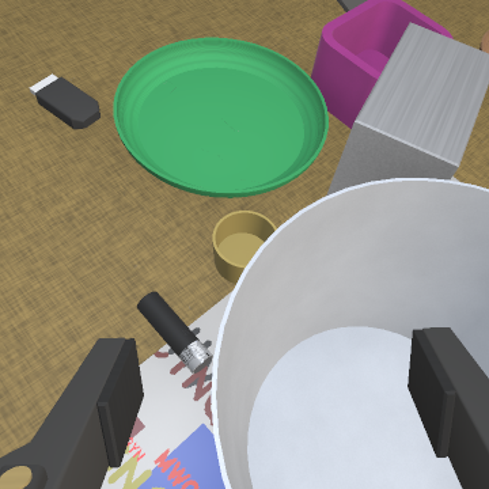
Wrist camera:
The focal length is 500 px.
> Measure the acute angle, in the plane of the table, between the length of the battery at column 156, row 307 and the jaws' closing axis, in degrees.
48
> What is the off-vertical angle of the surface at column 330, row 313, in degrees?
13
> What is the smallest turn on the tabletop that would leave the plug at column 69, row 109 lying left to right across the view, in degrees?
38
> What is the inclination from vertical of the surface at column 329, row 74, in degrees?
0
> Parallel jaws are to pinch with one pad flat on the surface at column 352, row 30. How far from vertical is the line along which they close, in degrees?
90
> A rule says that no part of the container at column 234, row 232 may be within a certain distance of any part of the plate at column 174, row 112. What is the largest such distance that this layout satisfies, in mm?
18
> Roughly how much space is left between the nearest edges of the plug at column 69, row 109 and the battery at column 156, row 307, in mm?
140
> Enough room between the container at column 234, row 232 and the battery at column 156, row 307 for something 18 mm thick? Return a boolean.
True
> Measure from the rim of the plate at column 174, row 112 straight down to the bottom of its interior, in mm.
16
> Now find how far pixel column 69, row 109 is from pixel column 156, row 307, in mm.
164
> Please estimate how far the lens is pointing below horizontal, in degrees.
59
